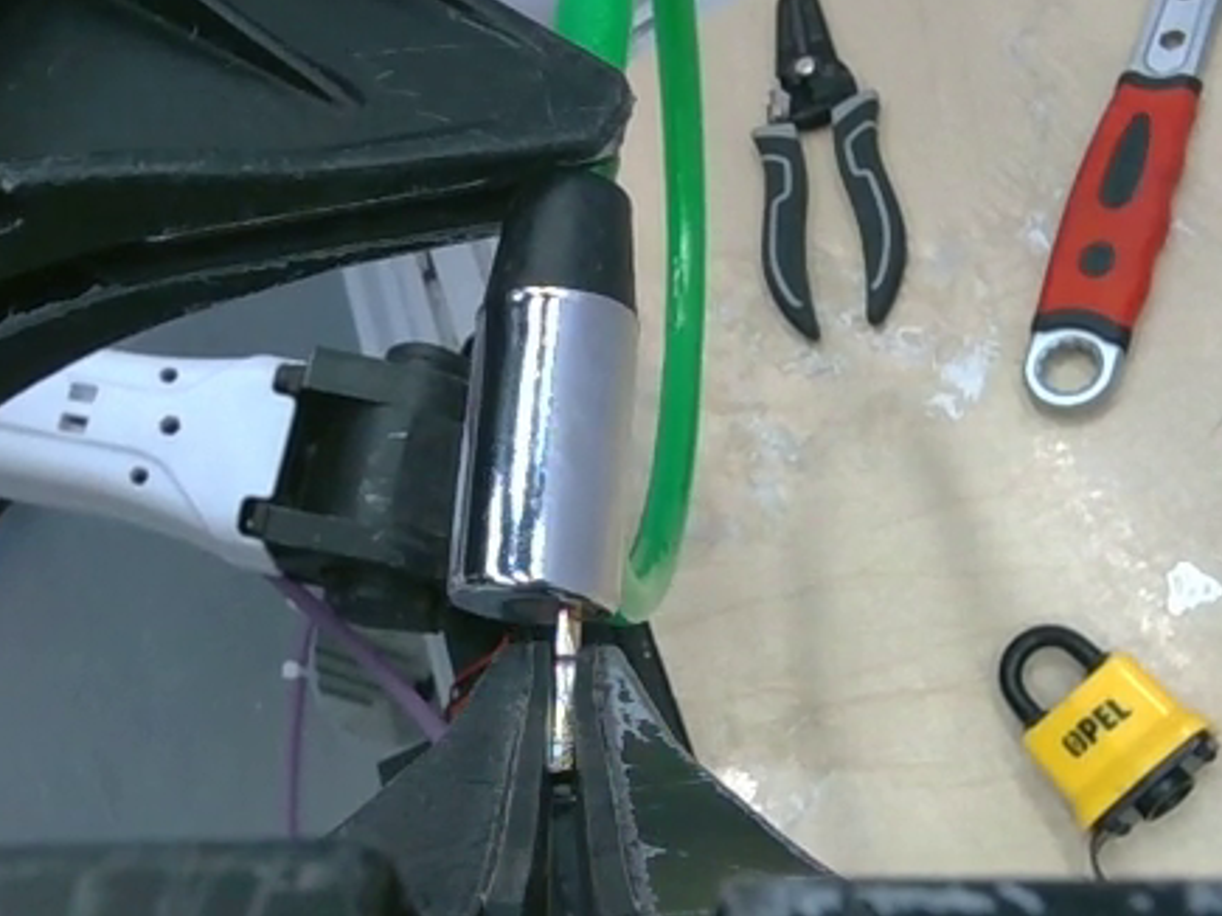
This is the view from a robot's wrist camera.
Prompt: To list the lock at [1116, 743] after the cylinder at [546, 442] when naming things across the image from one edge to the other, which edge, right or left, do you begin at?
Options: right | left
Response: left

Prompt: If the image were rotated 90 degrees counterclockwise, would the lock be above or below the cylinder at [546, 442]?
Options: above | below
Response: above

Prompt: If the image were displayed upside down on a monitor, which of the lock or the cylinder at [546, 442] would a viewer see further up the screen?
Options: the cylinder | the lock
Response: the lock

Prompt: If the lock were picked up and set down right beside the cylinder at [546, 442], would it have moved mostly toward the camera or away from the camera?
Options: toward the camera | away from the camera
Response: toward the camera

